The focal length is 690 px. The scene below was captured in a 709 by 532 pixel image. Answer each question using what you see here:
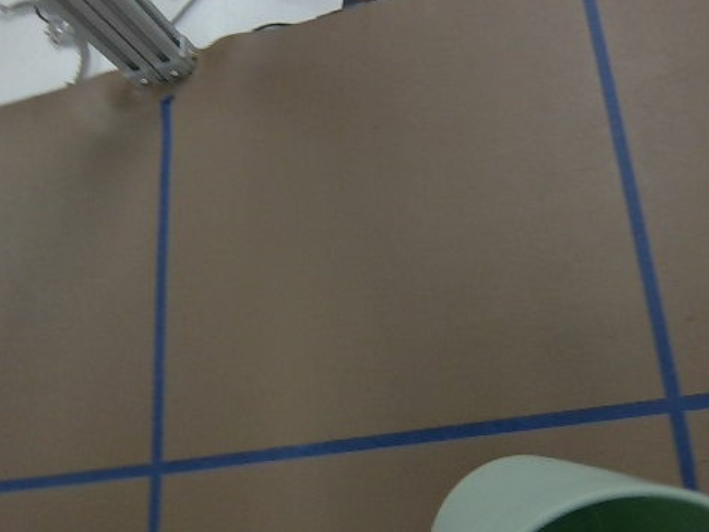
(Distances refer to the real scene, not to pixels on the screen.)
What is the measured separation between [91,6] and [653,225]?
48.6 cm

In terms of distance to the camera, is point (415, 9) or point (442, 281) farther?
point (415, 9)

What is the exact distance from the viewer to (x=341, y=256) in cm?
56.3

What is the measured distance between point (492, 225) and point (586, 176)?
0.081 metres

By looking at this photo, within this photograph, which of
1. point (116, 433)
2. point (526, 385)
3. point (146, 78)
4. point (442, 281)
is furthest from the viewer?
point (146, 78)

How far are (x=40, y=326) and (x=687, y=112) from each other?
577 mm

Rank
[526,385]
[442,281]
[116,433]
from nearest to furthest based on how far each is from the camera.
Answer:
[526,385]
[442,281]
[116,433]

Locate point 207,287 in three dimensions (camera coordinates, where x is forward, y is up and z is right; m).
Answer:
(0.592, -0.018, -0.125)

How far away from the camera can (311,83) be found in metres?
0.622

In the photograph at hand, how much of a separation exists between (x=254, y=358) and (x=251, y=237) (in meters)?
0.106

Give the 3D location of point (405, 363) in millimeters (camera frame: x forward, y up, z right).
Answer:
(521, -74, 39)

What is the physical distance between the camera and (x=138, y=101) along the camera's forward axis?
67.6 cm

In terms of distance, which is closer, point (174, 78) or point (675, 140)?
point (675, 140)

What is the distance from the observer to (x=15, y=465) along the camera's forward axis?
597mm

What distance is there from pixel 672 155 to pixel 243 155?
0.359 m

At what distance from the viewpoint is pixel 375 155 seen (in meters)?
0.581

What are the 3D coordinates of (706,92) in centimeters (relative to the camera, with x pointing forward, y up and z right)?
(51.1, 13.2, 26.9)

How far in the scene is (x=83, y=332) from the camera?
0.617m

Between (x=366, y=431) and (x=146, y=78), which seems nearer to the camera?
(x=366, y=431)

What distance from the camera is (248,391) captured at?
0.552 metres

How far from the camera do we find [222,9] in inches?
31.73

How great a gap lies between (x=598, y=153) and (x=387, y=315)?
20.7 cm

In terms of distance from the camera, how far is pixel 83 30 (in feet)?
1.966
